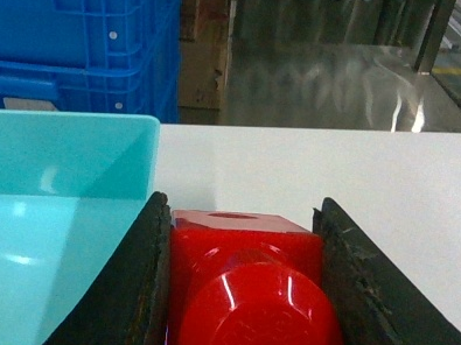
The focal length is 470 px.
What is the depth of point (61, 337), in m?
0.063
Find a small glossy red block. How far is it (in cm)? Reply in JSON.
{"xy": [250, 309], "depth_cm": 7.0}
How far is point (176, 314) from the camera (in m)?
0.079
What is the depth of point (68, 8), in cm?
59.8
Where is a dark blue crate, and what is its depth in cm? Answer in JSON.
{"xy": [71, 8], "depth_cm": 59.7}
